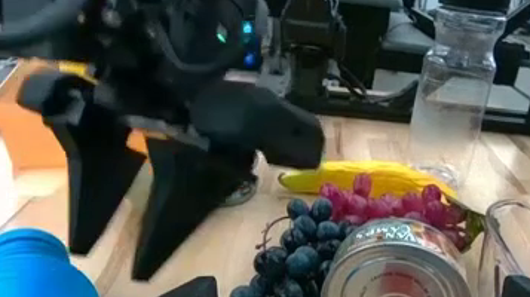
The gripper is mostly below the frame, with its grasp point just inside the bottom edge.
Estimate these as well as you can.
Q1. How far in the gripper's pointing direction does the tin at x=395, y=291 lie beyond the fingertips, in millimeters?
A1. Still 141 mm.

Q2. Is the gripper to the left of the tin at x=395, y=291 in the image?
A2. Yep

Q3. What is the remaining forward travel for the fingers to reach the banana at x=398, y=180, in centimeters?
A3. 34.8 cm or so.

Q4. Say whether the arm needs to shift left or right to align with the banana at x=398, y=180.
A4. Confirmed: right.

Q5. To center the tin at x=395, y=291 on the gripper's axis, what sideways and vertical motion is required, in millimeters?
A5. The in-plane displacement from the gripper axis to the tin at x=395, y=291 amounts to 32 mm to the right and 79 mm down.

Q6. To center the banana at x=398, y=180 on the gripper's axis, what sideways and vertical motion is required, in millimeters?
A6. You'd move 65 mm to the right and 76 mm down.

